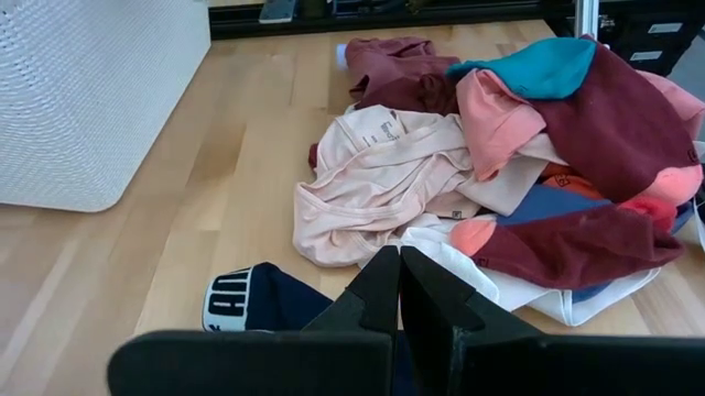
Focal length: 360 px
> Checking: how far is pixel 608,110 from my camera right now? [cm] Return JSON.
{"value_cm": 26.8}
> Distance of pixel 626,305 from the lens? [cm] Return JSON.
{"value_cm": 26.4}
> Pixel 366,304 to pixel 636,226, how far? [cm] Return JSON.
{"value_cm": 22.6}
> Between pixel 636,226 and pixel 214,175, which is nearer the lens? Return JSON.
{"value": "pixel 636,226"}
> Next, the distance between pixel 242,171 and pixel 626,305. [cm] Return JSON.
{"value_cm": 35.7}
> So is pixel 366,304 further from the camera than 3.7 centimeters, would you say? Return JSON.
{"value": true}
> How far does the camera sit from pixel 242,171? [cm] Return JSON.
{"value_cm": 37.4}
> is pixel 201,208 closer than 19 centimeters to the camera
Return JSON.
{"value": false}
